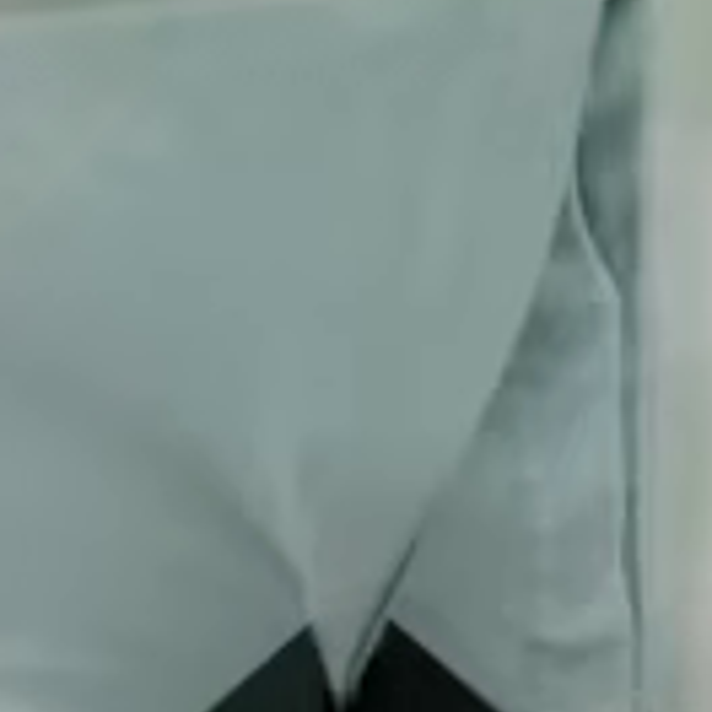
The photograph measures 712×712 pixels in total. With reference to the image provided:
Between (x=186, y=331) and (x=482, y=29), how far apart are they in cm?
8.7

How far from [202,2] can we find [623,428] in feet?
0.369

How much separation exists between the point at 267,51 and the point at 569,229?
0.215 ft

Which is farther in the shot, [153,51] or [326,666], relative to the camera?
[153,51]

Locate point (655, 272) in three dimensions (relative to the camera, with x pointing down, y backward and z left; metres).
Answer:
(-0.015, -0.218, -0.052)

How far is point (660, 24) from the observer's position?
20.0cm

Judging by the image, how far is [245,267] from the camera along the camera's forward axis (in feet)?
0.812

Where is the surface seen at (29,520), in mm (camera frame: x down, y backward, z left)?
(38, -279, 74)

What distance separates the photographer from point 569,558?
24.2 cm

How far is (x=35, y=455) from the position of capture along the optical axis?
0.276 meters

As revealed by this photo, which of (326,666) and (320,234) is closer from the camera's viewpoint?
(326,666)

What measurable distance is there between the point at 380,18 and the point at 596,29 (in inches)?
1.55

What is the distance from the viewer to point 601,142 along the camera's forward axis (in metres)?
0.212

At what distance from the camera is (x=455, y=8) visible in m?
0.215

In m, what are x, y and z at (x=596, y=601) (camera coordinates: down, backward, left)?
(0.049, -0.244, -0.048)

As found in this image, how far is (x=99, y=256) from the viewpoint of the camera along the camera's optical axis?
258mm

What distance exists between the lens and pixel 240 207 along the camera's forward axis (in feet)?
0.802

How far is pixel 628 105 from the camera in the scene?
20.7 centimetres

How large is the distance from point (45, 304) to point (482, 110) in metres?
0.104
